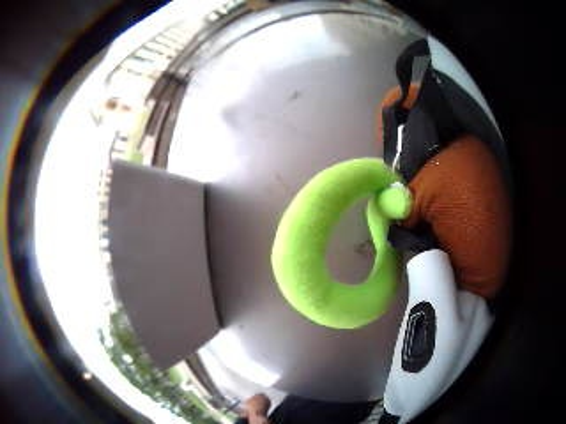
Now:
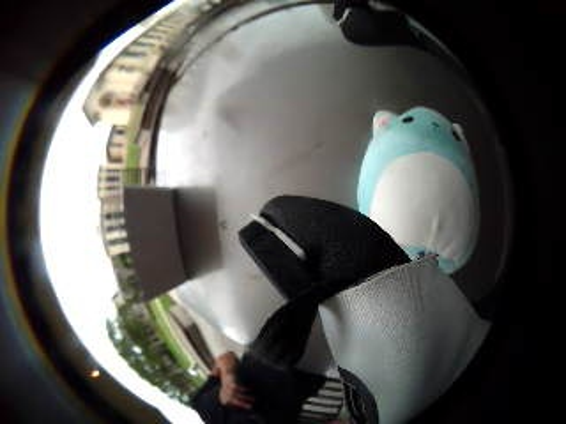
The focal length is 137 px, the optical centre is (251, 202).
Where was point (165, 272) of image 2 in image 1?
[200, 330]
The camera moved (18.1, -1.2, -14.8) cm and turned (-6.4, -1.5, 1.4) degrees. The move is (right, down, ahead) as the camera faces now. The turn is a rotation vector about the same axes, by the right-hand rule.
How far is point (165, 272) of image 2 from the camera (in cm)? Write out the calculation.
In image 1: (200, 330)
Lens distortion: too large to triangulate
Depth ≈ 33.9 cm
